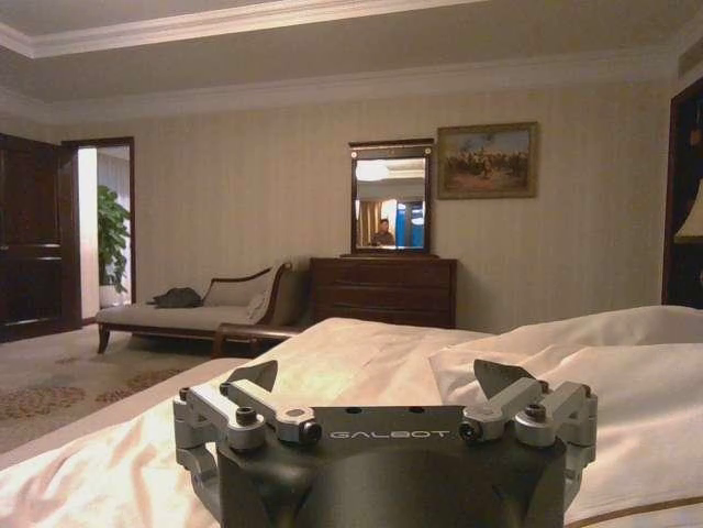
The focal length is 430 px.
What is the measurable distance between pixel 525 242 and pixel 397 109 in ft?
5.026

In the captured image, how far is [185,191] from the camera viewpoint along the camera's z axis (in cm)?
415.6

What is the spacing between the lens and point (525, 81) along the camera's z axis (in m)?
3.399

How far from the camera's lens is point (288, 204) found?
12.856 ft

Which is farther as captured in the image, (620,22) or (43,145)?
(43,145)

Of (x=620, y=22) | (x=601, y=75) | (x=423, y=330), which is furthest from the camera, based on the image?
(x=601, y=75)

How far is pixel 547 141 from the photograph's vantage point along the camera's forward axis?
11.102ft

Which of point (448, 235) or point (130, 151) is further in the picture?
point (130, 151)

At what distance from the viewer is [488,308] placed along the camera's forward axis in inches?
139.91

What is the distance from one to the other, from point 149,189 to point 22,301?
5.225 ft

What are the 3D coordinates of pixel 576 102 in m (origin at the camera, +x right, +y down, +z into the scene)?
(1.736, -1.284, 3.320)

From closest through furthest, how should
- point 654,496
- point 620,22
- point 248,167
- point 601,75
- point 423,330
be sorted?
point 654,496
point 423,330
point 620,22
point 601,75
point 248,167

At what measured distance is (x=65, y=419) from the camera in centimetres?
232.2

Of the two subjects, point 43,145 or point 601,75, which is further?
point 43,145

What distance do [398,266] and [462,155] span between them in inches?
43.66

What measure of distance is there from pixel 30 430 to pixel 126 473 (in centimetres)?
211.2

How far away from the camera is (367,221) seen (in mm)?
3730

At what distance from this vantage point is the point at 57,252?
4.367 meters

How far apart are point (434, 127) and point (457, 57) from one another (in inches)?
21.31

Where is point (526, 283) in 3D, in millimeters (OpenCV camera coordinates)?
(1407, 115, 3472)

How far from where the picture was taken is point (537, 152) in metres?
3.404

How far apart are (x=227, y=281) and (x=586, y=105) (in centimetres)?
333.5

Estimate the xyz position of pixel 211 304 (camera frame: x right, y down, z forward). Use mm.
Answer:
(-1309, 327, 4034)
